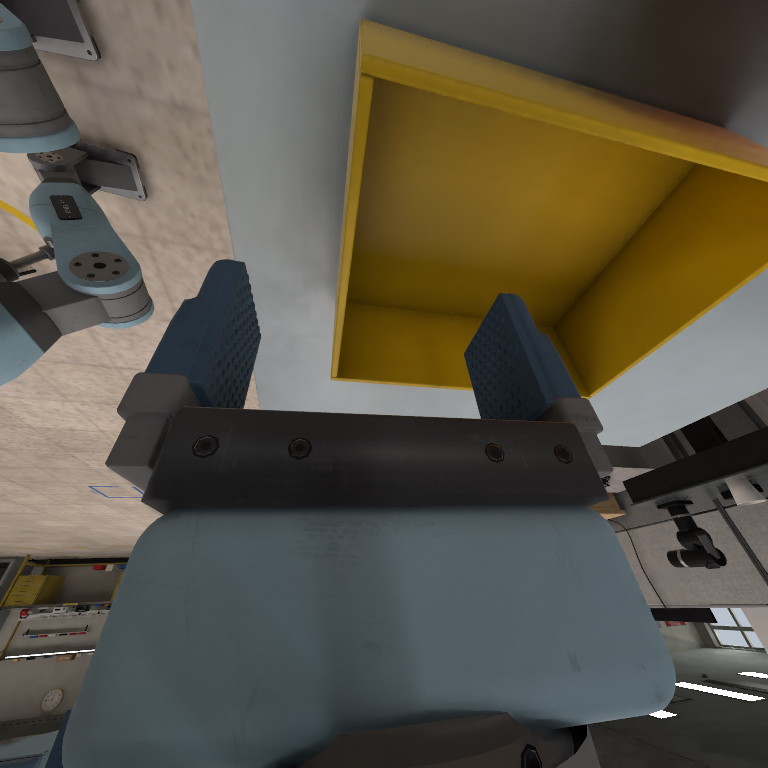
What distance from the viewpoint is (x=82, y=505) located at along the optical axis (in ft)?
11.515

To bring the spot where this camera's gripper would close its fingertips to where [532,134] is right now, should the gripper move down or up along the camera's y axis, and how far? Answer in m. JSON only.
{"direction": "up", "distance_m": 0.102}

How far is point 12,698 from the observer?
5.305 metres

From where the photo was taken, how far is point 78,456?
2.450 meters

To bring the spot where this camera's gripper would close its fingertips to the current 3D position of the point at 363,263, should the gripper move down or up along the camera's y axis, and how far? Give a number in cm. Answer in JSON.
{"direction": "up", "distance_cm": 5.7}

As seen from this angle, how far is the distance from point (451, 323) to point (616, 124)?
16.0 centimetres

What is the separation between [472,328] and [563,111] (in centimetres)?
16.6

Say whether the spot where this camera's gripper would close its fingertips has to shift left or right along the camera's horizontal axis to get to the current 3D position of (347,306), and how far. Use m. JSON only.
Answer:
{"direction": "left", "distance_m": 0.025}

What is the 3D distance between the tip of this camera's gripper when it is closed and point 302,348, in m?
0.178

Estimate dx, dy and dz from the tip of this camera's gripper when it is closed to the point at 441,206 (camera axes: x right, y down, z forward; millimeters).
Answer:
(40, -80, 59)

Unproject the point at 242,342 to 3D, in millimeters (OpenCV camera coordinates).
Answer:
(-50, -15, 107)

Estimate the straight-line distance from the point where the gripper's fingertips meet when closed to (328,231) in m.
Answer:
0.107

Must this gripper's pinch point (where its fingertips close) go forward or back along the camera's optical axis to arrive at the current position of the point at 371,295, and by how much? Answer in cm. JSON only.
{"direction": "forward", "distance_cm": 11.1}

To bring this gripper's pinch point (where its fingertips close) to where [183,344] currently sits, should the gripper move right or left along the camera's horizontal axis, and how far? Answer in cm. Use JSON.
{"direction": "left", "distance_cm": 4.8}

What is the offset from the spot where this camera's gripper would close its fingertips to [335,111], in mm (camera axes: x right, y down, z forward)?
(-20, -107, 23)

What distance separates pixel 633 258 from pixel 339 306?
0.205m

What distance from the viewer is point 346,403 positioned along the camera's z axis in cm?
37.4

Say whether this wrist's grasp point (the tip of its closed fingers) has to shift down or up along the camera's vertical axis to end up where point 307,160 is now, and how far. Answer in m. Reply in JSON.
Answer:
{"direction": "up", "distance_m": 0.094}

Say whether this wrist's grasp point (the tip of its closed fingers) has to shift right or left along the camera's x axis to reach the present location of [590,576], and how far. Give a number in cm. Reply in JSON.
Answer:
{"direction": "right", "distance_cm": 4.3}

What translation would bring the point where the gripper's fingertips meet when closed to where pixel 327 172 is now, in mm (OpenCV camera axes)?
(-28, -91, 45)
